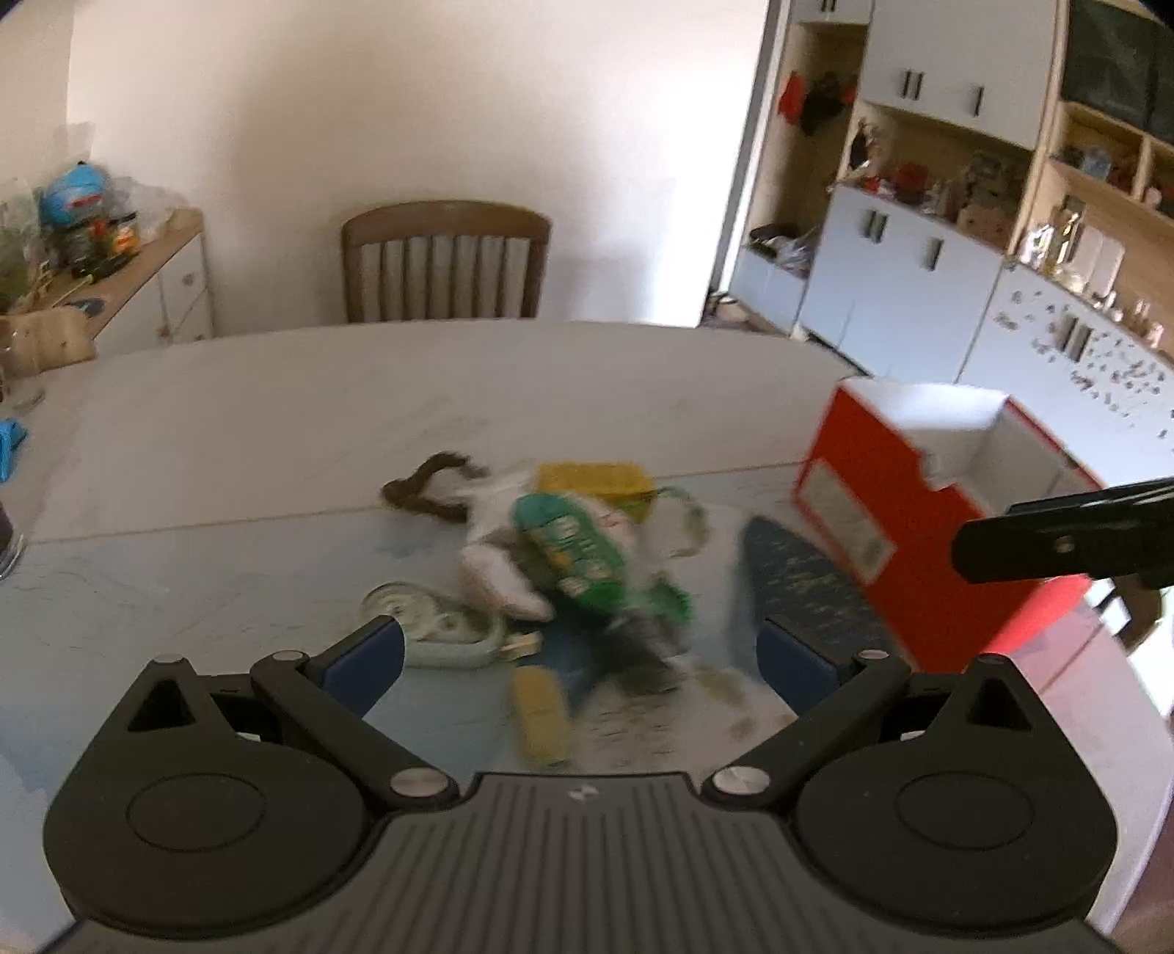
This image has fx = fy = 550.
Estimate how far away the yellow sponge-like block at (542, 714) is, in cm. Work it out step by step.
Real size ≈ 2.3 cm
Opposite edges: (518, 719), (567, 710)
Apparent size = √((567 − 518)² + (719 − 710)²) = 50 px
Distance = focal length × real size / apparent size = 550 × 2.3 / 50 = 25.3 cm
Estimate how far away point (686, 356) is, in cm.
61.4
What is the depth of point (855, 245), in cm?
219.0
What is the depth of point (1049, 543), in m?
0.11
